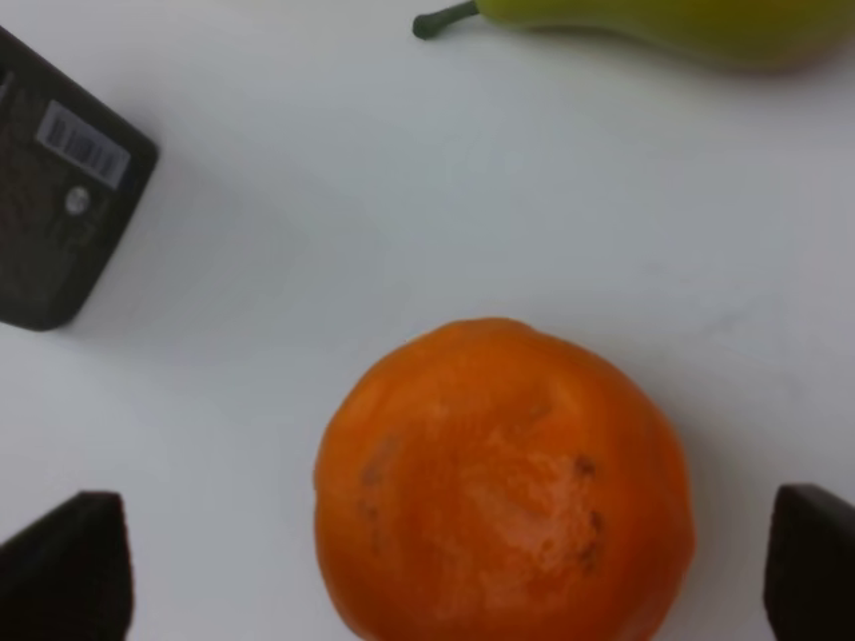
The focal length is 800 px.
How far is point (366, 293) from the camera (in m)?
0.209
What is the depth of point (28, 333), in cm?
23.3
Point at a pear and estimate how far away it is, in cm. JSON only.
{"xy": [681, 24], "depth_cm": 16.2}
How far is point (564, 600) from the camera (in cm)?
13.0
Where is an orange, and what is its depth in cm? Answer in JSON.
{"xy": [506, 482], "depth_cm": 13.7}
